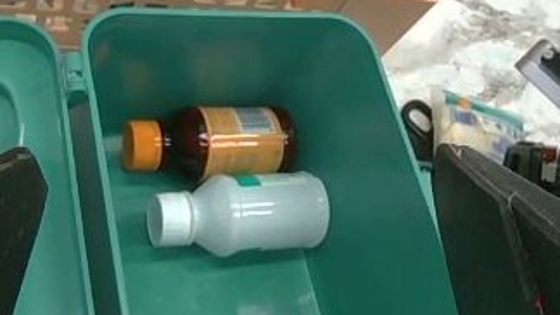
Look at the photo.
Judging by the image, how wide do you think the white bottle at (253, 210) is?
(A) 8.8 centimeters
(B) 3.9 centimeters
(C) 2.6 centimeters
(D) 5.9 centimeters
B
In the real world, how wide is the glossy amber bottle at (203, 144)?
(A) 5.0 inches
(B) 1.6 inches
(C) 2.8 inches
B
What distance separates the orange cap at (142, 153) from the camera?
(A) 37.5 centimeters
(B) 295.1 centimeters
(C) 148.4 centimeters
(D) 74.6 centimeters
A
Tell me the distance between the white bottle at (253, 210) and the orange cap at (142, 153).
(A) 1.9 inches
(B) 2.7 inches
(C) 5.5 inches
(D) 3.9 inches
B
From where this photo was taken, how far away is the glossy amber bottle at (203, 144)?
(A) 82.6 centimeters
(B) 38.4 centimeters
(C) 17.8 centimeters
B
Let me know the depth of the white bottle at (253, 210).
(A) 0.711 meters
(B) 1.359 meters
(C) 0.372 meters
C
